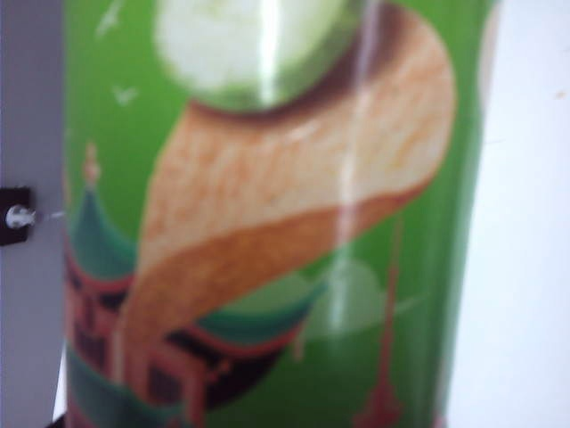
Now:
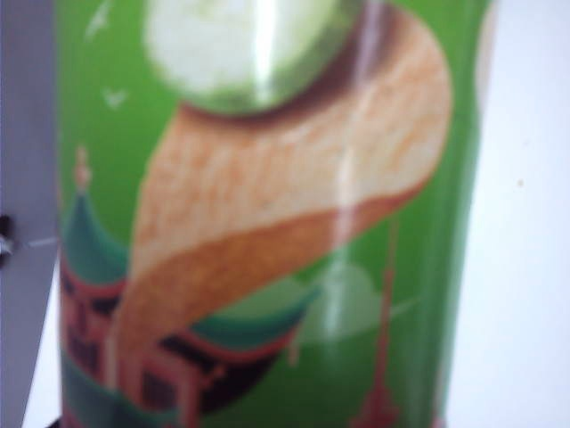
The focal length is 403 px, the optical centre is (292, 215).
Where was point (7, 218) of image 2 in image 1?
[27, 189]
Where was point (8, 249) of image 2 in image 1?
[31, 220]
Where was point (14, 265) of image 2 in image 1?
[36, 237]
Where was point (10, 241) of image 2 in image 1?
[32, 212]
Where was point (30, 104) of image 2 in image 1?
[41, 74]
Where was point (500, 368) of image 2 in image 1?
[537, 295]
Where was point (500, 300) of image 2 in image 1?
[537, 225]
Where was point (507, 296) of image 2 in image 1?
[543, 220]
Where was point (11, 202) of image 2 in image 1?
[29, 174]
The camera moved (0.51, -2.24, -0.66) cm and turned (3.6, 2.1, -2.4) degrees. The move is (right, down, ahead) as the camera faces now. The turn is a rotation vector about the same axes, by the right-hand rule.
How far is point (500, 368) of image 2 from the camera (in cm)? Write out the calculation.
Match in image 1: (537, 295)
Lens distortion: small
Corrected for the turn = (537, 295) rotated by (-3.6, -2.1, 2.4) degrees = (517, 330)
Parallax in y = 330 - 368 = -38 px
Pixels from centre = 330 - 215 = 115 px
Depth = (focal length · move down - pixels from centre · move ahead) / parallax = (403 · (-2.24) - 115 · (-0.66)) / (-38) = (-902.72 - (-75.9)) / (-38) = -826.82 / (-38) = 21.8 cm
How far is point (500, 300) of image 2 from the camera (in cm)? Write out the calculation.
Match in image 1: (537, 225)
Lens distortion: small
Corrected for the turn = (537, 225) rotated by (-3.6, -2.1, 2.4) degrees = (517, 260)
Parallax in y = 260 - 300 = -40 px
Pixels from centre = 260 - 215 = 45 px
Depth = (focal length · move down - pixels from centre · move ahead) / parallax = (403 · (-2.24) - 45 · (-0.66)) / (-40) = (-902.72 - (-29.7)) / (-40) = -873.02 / (-40) = 21.8 cm
